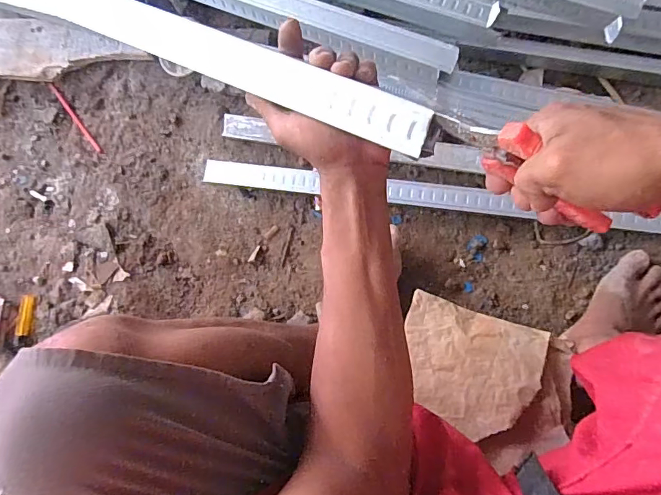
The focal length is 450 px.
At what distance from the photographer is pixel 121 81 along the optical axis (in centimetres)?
75.6

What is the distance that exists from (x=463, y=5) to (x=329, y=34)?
6.62 inches

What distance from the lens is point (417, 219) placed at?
68.5 cm

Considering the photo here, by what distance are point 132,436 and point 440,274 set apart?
1.625 feet

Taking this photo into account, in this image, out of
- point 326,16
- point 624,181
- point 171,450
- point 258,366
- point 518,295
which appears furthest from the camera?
point 518,295

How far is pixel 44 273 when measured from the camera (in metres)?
0.741

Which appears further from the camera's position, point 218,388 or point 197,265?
point 197,265

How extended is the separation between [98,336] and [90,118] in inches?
23.92

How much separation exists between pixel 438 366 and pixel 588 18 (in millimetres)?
460

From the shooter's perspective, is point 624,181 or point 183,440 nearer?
point 624,181

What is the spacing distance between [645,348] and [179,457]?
34.8cm

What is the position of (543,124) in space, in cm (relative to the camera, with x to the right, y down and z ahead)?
(12.3, -7.1, 26.2)

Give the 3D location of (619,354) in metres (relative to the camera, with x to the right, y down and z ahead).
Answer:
(0.232, 0.086, 0.364)

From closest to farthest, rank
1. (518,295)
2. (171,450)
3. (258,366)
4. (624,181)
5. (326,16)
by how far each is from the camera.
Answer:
1. (624,181)
2. (171,450)
3. (258,366)
4. (326,16)
5. (518,295)

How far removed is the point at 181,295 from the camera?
0.714 m

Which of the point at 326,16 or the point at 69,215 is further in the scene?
the point at 69,215

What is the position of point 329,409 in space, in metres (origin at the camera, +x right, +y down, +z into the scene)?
(-0.001, 0.116, 0.325)

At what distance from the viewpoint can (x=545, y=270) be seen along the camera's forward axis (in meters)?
0.639

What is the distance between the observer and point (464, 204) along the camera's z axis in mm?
639

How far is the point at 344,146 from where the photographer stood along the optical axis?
33.4 centimetres

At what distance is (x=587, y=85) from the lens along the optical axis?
0.655 m

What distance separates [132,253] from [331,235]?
484 millimetres

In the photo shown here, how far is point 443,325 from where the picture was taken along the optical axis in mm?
554
